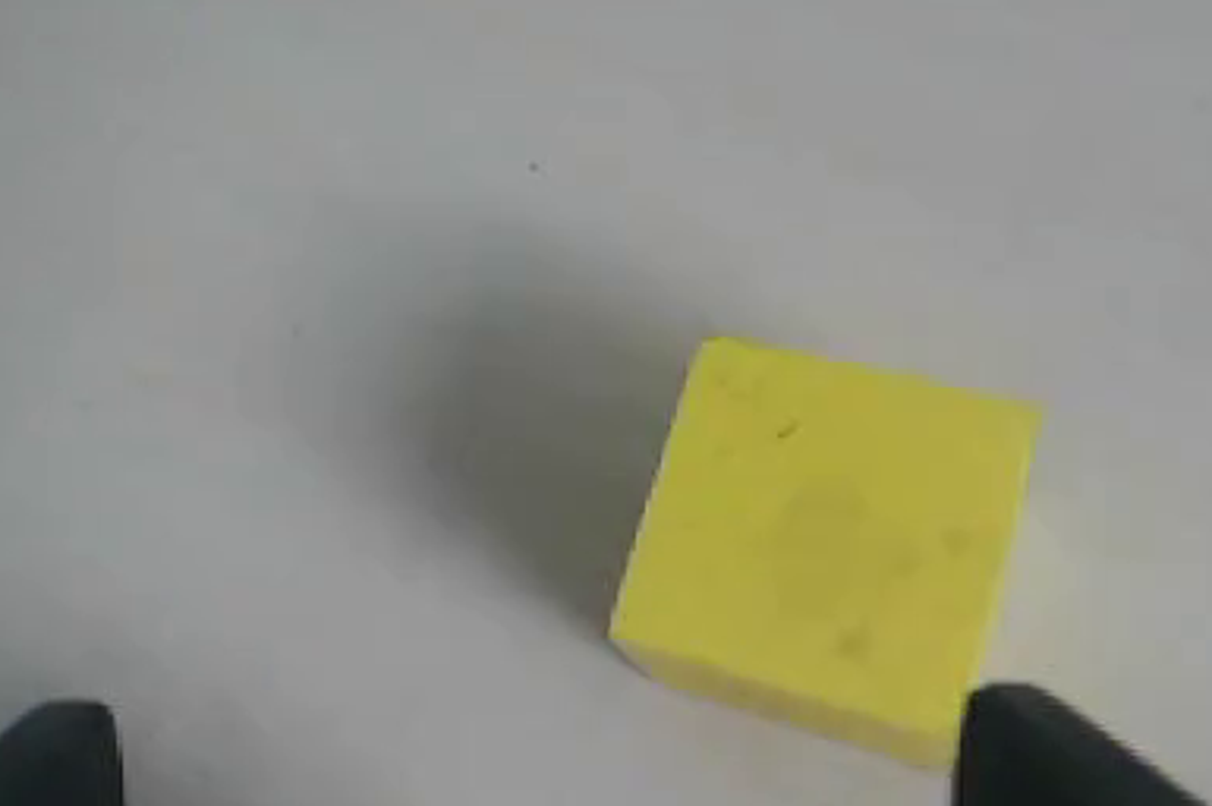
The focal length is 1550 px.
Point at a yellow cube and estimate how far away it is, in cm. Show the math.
Location: (829, 514)
Opposite edges: (653, 488), (1000, 591)
Apparent size = sqrt((1000 - 653)^2 + (591 - 488)^2) = 362 px
Actual size: about 6.1 cm
Distance = focal length * actual size / apparent size = 1550 * 6.1 / 362 = 26.1 cm
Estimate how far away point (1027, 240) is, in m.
0.34
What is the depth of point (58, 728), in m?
0.11
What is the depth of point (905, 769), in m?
0.31
